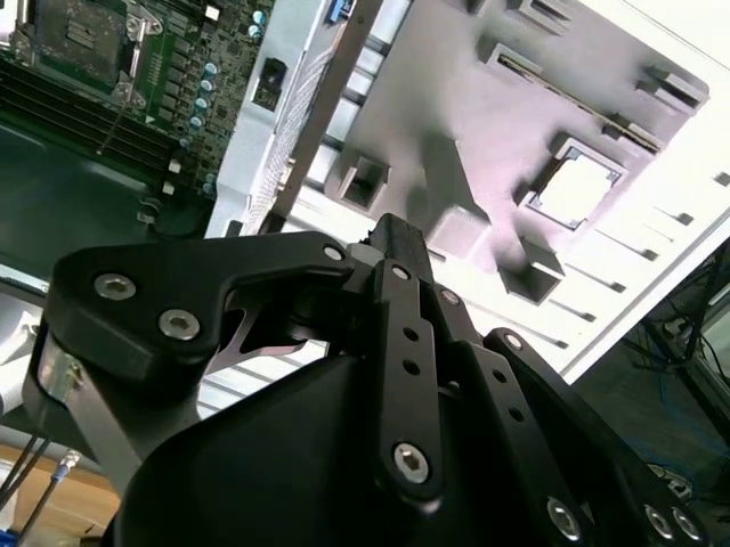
Point x=130, y=194 sits 0.36 m from the camera.
The straight-line distance between point x=402, y=272 and point x=58, y=312 is 0.08 m.
The distance from the camera to point x=697, y=29 is 0.30 m.
Between point x=364, y=66 and point x=402, y=272, the one closer to the camera is point x=402, y=272.
In the depth comparison of point x=58, y=312 and point x=584, y=413, the closer one is point x=58, y=312.
Seen from the camera, point x=235, y=272 lies at a depth of 0.09 m.
The actual distance between point x=697, y=29 and point x=235, y=272 is close to 0.37 m.
Measured in 3D, the distance from point x=364, y=66 to point x=130, y=194 is 0.21 m.
